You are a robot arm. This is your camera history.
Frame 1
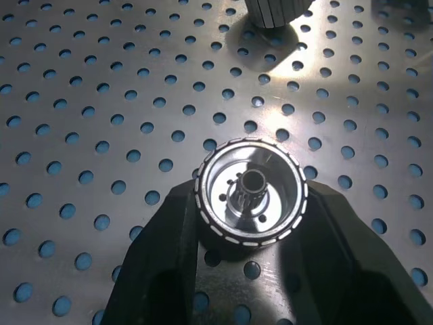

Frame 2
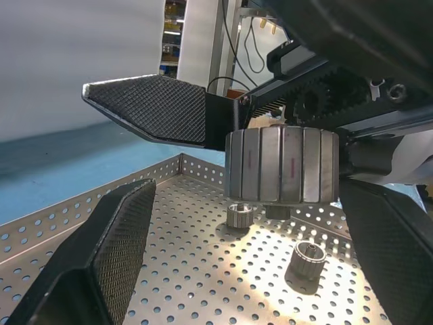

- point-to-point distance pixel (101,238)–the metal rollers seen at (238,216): 27.9 centimeters
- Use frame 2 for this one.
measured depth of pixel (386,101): 8.1 centimeters
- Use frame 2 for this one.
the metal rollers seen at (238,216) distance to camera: 33.1 centimeters
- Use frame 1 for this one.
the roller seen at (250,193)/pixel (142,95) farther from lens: pixel (142,95)
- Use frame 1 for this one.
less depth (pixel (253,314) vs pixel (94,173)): pixel (253,314)
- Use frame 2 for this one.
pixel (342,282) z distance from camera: 27.7 centimeters
